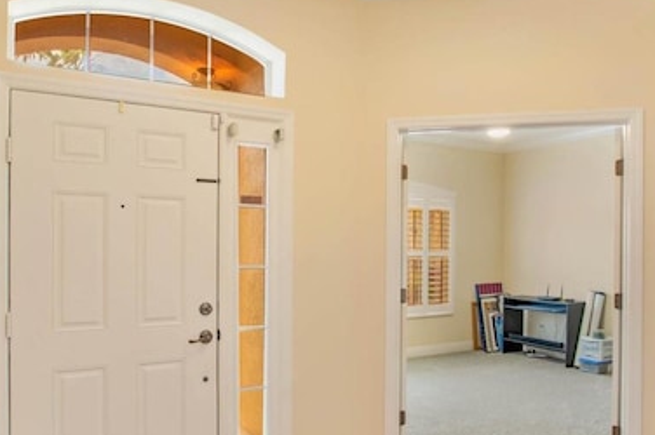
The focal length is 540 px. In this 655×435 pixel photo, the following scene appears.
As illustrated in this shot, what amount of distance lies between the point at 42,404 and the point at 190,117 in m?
1.52

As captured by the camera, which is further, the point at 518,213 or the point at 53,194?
the point at 518,213

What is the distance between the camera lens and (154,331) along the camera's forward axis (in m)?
2.69

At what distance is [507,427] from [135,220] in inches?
126

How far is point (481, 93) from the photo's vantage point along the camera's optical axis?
3.13 m

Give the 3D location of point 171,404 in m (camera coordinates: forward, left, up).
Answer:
(2.70, 0.78, -0.95)

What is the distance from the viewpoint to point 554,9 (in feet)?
10.1

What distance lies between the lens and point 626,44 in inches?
116

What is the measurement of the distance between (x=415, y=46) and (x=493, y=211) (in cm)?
495

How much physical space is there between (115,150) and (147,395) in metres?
1.20

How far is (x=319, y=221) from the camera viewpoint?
313 centimetres

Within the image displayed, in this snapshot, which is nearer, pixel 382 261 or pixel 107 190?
pixel 107 190

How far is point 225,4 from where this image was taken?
2.98 metres

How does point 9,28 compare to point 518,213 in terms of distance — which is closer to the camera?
point 9,28

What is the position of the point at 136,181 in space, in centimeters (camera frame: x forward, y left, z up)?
(269, 91, 16)

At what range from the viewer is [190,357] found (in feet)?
9.05

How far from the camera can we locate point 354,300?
320 centimetres

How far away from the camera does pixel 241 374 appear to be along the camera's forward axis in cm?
293

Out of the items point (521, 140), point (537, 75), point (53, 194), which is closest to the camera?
point (53, 194)

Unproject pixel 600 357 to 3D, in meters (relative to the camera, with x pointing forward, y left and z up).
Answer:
(5.94, -3.12, -1.60)

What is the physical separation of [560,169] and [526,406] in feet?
11.8

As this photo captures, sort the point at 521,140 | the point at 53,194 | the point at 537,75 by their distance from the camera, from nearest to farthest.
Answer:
the point at 53,194
the point at 537,75
the point at 521,140

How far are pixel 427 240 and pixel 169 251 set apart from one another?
4.91 metres
